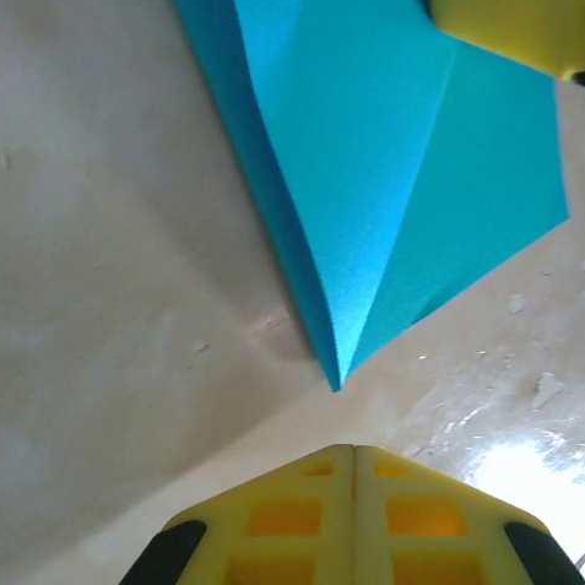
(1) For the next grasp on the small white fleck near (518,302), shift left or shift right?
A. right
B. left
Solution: A
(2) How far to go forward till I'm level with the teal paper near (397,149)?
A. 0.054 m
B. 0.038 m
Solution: B
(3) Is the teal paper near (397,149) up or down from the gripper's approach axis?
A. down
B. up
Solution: B
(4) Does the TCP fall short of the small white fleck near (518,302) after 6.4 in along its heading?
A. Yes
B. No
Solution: B
